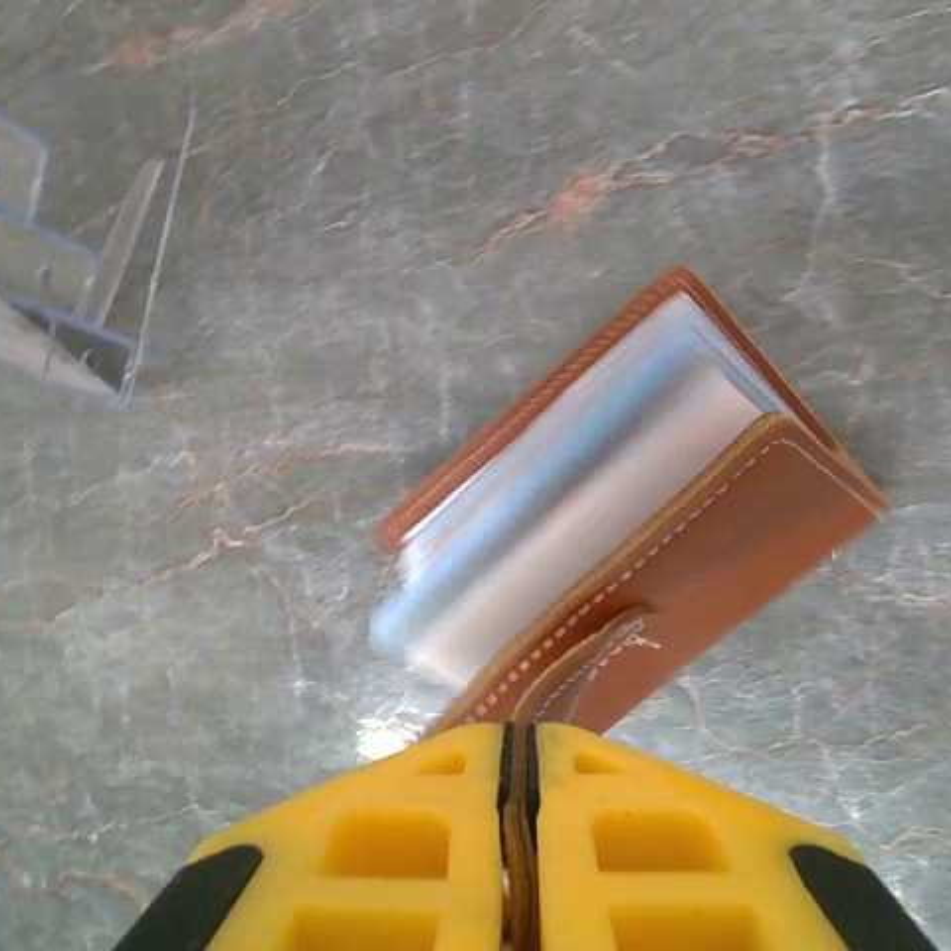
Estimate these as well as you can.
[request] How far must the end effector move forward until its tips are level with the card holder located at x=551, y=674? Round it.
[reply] 0.03 m
